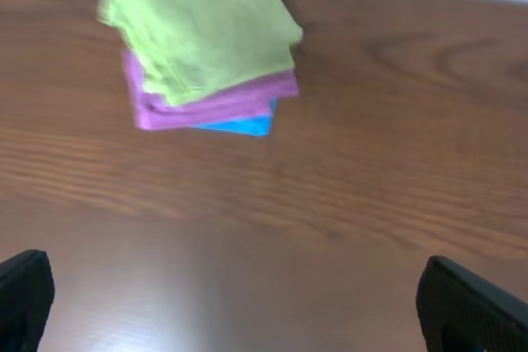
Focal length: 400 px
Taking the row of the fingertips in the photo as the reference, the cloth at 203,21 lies above it.
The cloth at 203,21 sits 33 centimeters from the gripper's fingertips.
